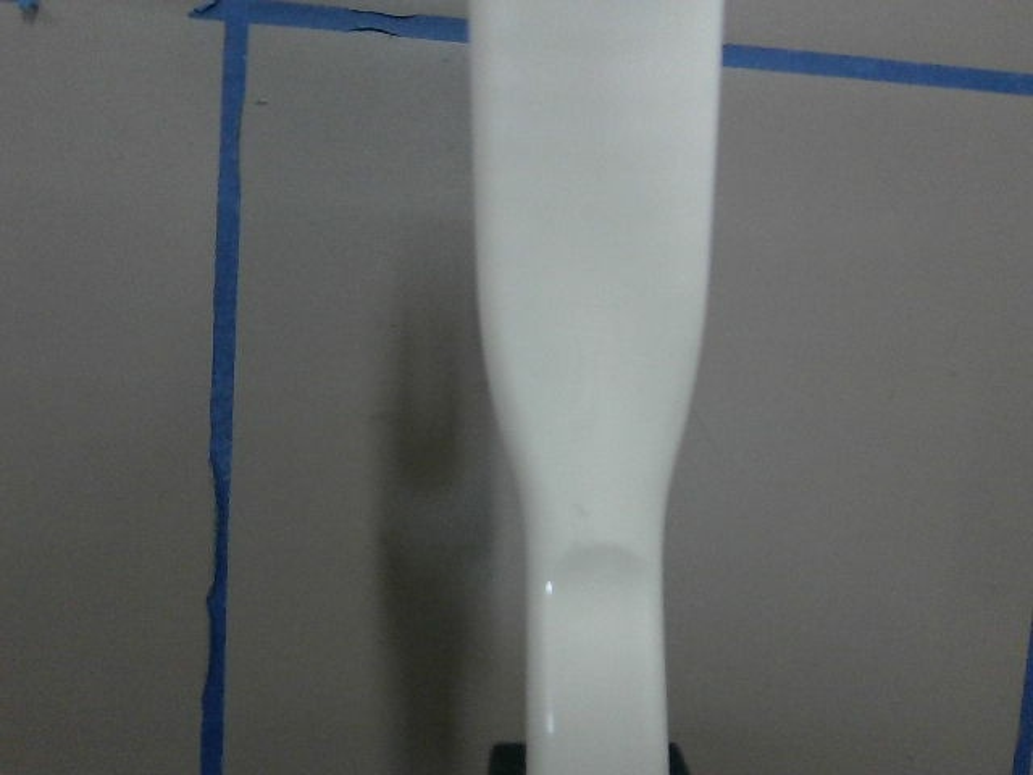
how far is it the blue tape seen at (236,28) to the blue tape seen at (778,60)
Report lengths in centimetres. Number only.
23.9

